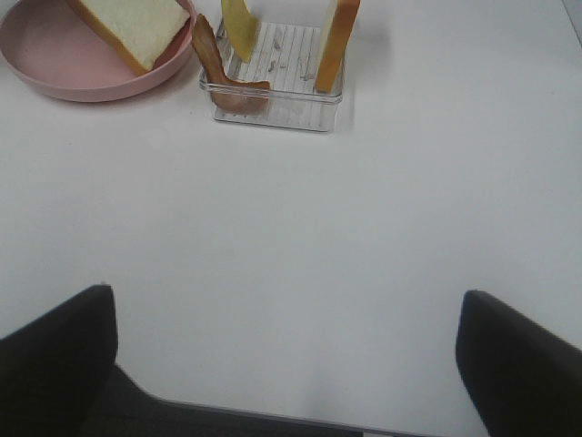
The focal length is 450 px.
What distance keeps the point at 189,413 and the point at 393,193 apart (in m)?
0.240

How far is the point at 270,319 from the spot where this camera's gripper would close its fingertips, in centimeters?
22.5

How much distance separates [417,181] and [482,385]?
32.0 centimetres

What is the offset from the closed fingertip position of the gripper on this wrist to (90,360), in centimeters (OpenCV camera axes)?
(-4.6, 0.5, -1.6)

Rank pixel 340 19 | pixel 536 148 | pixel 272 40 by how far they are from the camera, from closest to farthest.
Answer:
pixel 340 19, pixel 536 148, pixel 272 40

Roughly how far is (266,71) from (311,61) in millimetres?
53

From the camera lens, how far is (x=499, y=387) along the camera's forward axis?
0.102 meters

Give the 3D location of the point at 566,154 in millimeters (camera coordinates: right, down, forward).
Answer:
(262, -46, 439)

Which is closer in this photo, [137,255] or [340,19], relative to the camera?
[137,255]

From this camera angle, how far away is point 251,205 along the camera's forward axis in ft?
1.296

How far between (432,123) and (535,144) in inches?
3.87

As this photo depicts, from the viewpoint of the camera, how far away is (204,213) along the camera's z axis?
389 mm

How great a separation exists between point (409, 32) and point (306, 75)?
147 mm

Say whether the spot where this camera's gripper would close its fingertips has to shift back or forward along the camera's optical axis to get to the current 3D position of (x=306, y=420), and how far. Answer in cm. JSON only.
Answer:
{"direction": "forward", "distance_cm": 18.0}

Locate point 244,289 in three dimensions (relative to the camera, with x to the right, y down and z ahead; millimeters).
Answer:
(-36, 68, 350)

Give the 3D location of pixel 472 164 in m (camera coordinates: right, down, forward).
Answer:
(0.170, -0.035, 0.429)

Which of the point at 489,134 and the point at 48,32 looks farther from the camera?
the point at 48,32

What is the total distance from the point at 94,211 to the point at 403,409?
28.6 centimetres

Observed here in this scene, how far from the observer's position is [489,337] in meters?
0.106

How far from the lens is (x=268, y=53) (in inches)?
20.26

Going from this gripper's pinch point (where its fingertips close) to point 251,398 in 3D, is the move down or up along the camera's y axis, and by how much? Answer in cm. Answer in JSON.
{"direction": "down", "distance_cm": 10.0}

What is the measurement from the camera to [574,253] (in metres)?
0.377

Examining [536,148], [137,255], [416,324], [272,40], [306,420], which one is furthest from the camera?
[272,40]

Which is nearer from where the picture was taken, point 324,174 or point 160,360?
point 160,360

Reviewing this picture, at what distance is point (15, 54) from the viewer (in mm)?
472

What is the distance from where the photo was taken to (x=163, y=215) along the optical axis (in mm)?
387

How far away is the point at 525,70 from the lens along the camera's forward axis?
50.8 centimetres
